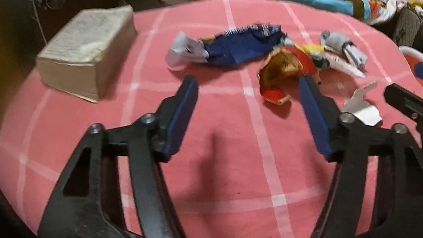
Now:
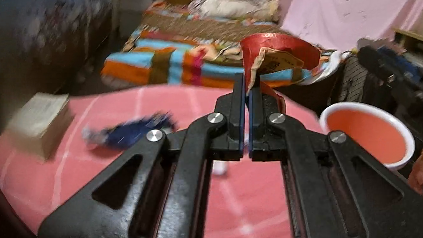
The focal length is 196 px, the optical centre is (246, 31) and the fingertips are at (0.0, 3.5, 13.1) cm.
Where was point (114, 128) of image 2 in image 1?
[213, 37]
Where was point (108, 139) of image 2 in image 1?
[208, 53]
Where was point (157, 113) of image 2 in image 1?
[258, 24]
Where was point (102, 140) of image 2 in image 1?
[203, 54]
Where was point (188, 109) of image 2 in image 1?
[290, 22]
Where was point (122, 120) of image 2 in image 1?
[216, 30]
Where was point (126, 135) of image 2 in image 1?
[229, 48]
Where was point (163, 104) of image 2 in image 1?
[257, 16]
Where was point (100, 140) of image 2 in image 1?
[201, 54]
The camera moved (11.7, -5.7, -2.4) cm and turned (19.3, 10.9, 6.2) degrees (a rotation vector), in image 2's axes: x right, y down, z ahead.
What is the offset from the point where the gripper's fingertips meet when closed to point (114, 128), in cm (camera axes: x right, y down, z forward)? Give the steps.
Match in image 1: (213, 37)
Lens distortion: too large to triangulate
Estimated depth ≈ 20.6 cm
Right of the camera ≈ -18.8 cm
Down from the camera ≈ 13.8 cm
From the fingertips = (right, down, depth) − fingertips = (-18.8, 13.8, 20.6) − (0.0, 3.5, 13.1) = (-18.8, 10.3, 7.5) cm
Is that point where the fingertips would close? no
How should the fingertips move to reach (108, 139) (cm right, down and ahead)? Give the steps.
Match in image 1: (208, 53)
Lens distortion: too large to triangulate
Estimated depth ≈ 17.7 cm
Right of the camera ≈ -18.0 cm
Down from the camera ≈ 14.1 cm
From the fingertips = (right, down, depth) − fingertips = (-18.0, 14.1, 17.7) − (0.0, 3.5, 13.1) = (-18.0, 10.6, 4.6) cm
Is that point where the fingertips would close? no
